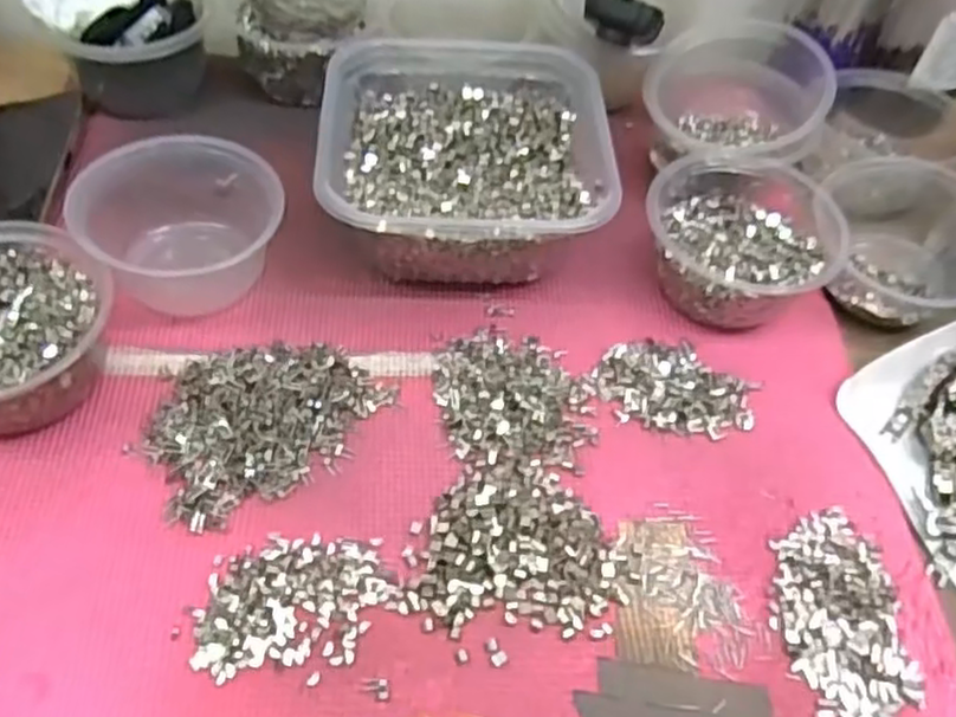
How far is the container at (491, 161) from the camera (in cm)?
54.1
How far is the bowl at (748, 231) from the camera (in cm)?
52.8
